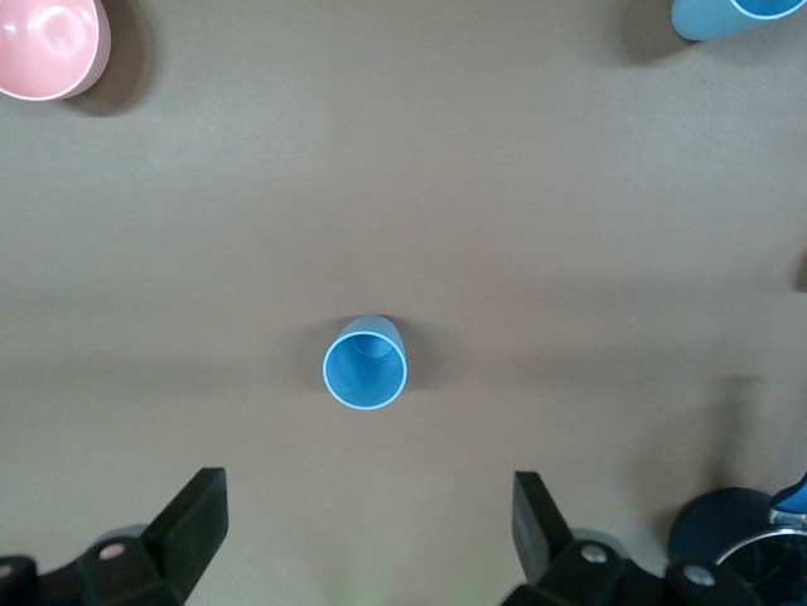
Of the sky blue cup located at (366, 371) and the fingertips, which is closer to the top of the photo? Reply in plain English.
The sky blue cup located at (366, 371) is closer to the top edge than the fingertips.
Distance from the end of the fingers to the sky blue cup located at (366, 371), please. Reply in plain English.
0.363 metres, roughly.
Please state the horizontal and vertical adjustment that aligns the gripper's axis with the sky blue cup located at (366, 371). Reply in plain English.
Move the gripper 0.029 metres to the left and 0.054 metres down.
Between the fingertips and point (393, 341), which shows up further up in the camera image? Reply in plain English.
In the camera image, point (393, 341) appears further up.
